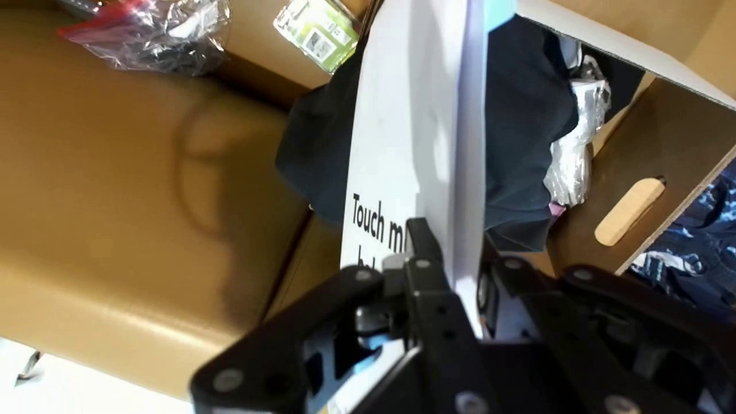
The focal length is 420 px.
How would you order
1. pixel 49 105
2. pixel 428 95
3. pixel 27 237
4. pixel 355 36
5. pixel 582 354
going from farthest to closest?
pixel 355 36, pixel 49 105, pixel 27 237, pixel 428 95, pixel 582 354

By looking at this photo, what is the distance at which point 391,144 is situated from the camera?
0.195 metres

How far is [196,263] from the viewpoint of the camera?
0.490m

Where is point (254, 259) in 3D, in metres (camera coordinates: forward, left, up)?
(0.518, 0.143, -0.063)

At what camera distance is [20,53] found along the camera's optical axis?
592 mm

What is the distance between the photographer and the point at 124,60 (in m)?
0.655

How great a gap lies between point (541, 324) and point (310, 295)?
57 millimetres

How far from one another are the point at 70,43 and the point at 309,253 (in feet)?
1.643

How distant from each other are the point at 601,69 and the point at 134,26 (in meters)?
0.705

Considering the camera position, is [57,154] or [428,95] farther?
[57,154]

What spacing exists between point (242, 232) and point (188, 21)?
1.224ft

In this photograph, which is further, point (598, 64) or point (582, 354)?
point (598, 64)

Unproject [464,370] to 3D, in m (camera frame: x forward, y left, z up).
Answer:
(0.077, -0.017, -0.030)

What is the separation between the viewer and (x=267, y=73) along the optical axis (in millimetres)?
712

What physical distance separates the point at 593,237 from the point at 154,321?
57.3 centimetres

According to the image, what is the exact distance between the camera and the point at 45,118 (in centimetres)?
53.3

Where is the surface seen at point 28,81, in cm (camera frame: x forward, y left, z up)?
(56.2, 45.6, 16.8)

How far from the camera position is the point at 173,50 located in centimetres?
67.6

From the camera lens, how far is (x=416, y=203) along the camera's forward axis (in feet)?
0.547

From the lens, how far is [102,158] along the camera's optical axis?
0.528 metres

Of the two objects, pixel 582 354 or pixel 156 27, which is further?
pixel 156 27

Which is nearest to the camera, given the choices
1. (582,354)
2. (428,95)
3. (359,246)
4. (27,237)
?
(582,354)

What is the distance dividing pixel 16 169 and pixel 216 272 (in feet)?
0.819
